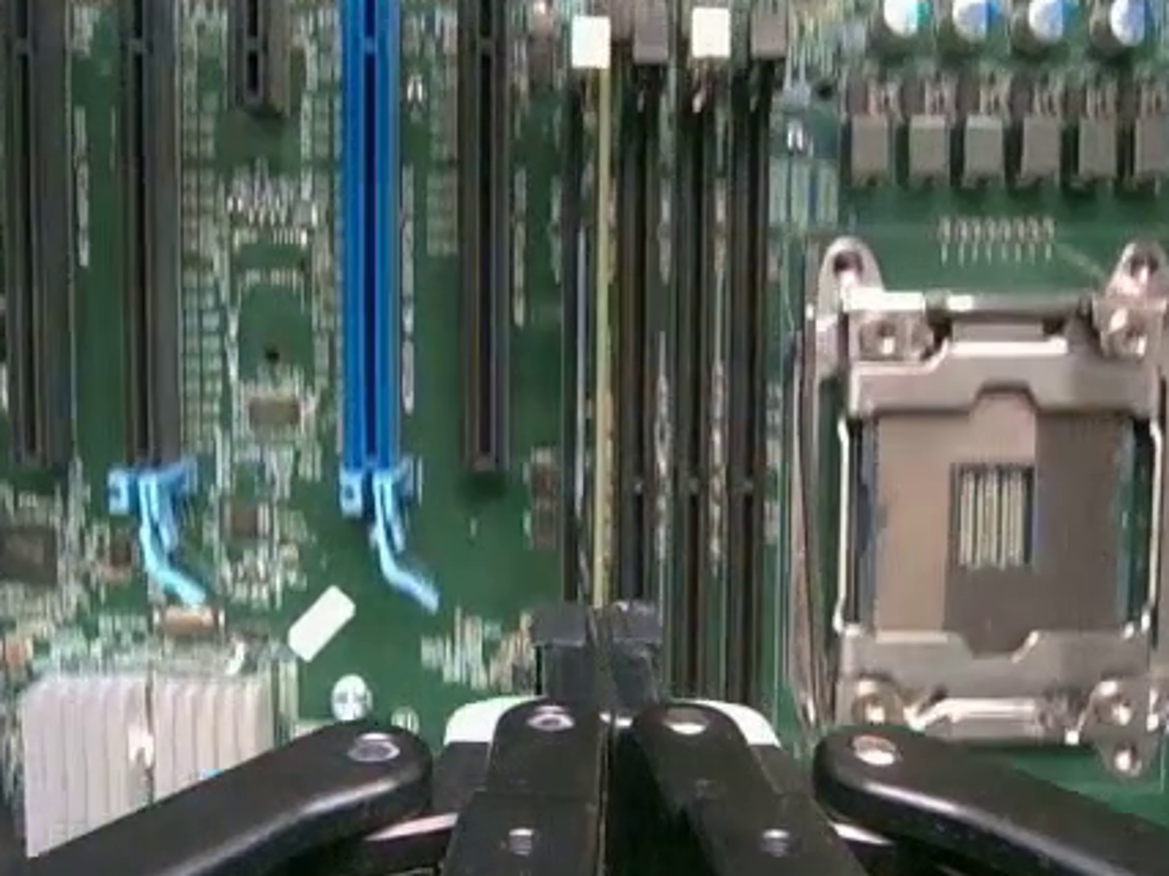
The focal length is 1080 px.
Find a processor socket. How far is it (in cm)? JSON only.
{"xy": [1014, 431], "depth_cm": 20.0}
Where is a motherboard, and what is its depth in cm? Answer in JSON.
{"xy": [631, 176], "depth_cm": 19.8}
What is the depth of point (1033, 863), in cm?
8.5
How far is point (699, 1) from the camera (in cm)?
19.8
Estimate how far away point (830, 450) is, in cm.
20.1
